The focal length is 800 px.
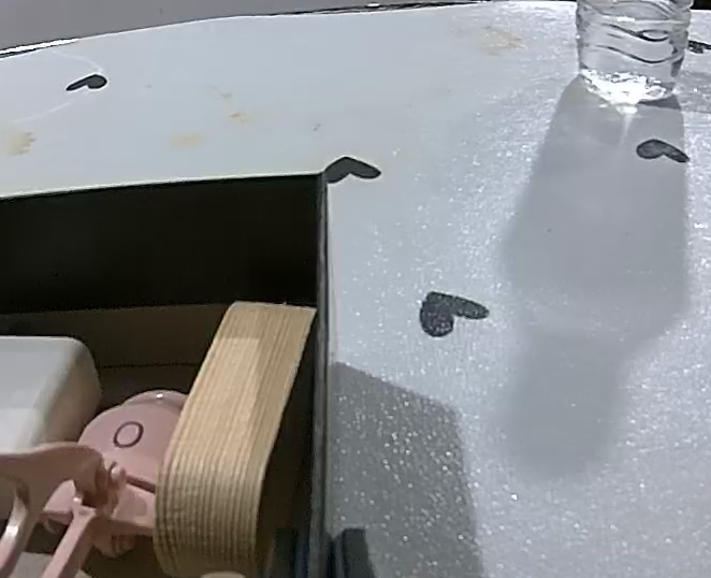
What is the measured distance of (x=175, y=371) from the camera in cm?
25.4

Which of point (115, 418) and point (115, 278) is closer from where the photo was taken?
point (115, 418)

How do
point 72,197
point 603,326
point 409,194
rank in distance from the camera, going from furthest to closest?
point 409,194 → point 603,326 → point 72,197

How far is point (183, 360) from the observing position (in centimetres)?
25.5

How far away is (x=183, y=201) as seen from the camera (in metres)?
0.227

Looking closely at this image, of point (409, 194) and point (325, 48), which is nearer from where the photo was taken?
point (409, 194)

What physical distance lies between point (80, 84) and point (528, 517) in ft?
1.366

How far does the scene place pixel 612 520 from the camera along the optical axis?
0.204 metres

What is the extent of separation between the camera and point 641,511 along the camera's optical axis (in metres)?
0.205

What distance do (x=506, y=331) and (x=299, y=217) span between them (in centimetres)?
8.8

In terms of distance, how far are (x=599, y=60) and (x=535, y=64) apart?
5.2 centimetres

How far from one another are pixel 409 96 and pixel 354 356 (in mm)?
222

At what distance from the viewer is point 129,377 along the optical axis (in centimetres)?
25.3

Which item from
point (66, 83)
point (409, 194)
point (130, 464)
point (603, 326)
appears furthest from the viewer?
point (66, 83)

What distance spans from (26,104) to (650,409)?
0.414 metres

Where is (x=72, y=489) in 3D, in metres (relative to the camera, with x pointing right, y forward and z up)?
(-0.071, 0.188, -0.050)

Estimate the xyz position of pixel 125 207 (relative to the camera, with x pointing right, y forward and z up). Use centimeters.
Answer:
(-6.7, 22.7, 2.4)

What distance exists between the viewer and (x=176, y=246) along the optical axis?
0.768 feet

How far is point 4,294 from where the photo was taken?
0.242 metres

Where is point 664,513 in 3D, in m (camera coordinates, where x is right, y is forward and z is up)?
(0.086, 0.204, -0.061)

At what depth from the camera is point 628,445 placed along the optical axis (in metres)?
0.226

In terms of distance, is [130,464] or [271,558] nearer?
[271,558]

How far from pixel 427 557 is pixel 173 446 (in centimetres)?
7.2
